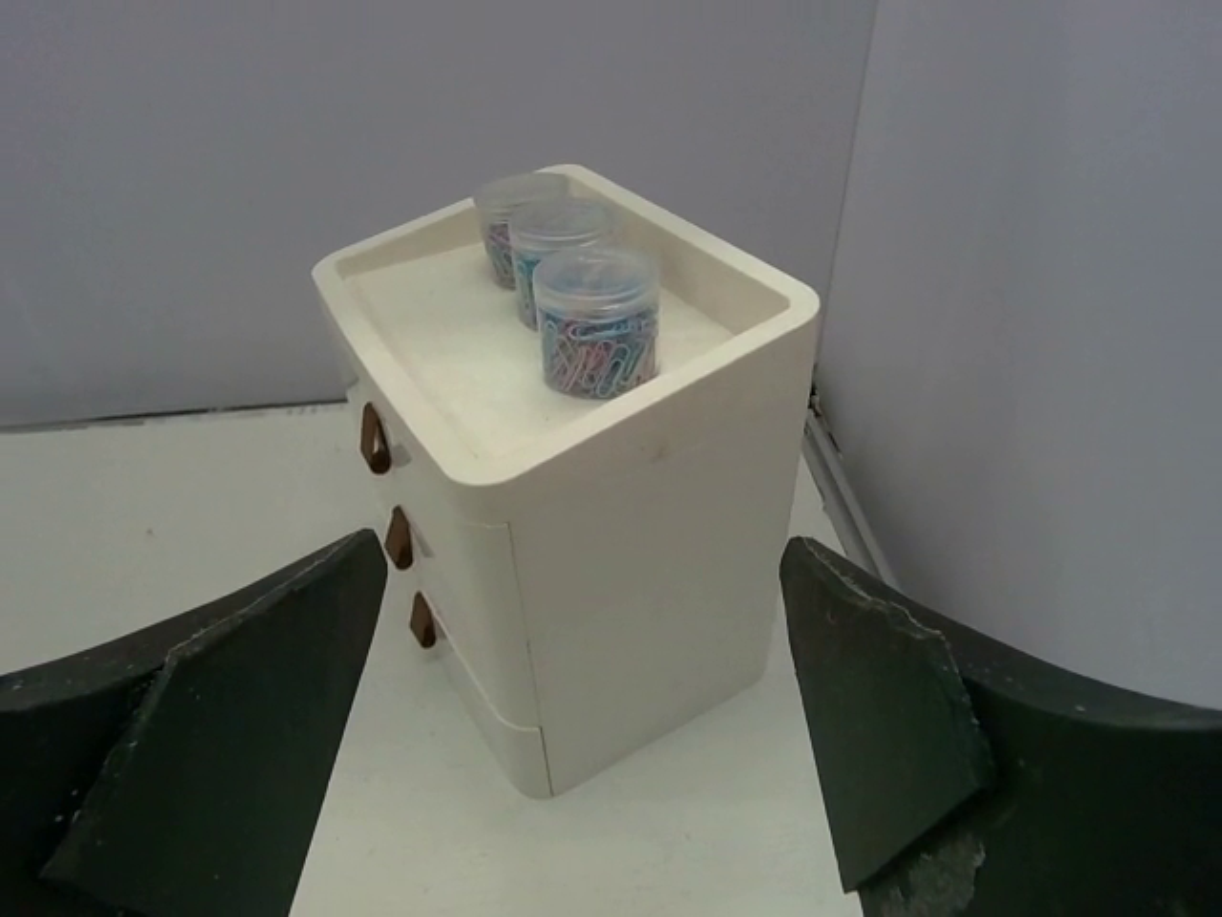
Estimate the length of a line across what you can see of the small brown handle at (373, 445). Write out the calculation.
True size ≈ 3.8 cm
Opposite edges: (364, 408), (381, 474)
Size in the image = √((381 − 364)² + (474 − 408)²) = 68 px
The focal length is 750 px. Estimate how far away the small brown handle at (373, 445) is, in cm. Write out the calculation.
Distance from the camera = focal length × true size / size in the image = 750 × 3.8 / 68 = 41.9 cm
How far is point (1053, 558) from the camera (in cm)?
44.2
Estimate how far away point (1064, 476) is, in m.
0.429
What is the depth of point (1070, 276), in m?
0.414
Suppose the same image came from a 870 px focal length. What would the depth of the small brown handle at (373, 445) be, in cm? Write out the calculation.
Distance from the camera = focal length × true size / size in the image = 870 × 3.8 / 68 = 48.6 cm
